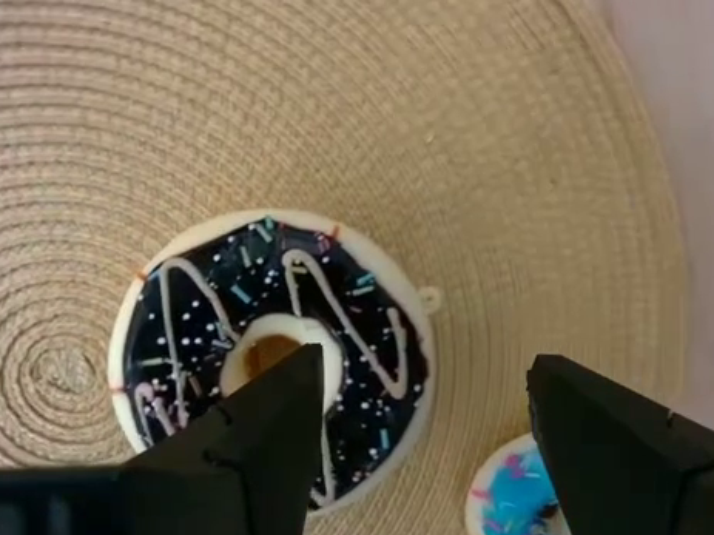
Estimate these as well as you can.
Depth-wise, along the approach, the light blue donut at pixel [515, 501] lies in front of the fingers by 0.7 inches.
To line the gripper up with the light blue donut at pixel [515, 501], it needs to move 1.1 inches to the right.
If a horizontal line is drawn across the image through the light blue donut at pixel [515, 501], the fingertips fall above it.
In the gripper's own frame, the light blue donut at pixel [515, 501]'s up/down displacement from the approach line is 2.1 inches down.
